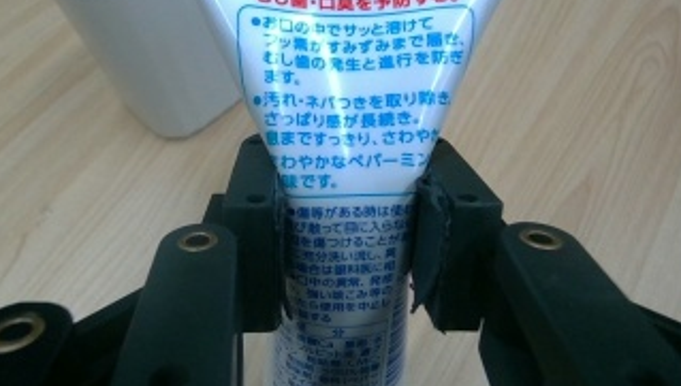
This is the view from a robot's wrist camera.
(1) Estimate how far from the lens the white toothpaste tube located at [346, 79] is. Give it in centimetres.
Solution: Approximately 8.7 centimetres
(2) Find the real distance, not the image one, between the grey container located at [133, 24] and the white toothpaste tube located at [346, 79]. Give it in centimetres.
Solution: Approximately 14.6 centimetres
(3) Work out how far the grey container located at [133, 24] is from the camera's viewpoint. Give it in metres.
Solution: Approximately 0.190 metres
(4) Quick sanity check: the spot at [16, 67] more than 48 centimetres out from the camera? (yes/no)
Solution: No
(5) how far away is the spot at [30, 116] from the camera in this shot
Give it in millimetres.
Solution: Approximately 270 millimetres
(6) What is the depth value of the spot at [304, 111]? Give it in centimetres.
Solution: Approximately 8.8 centimetres
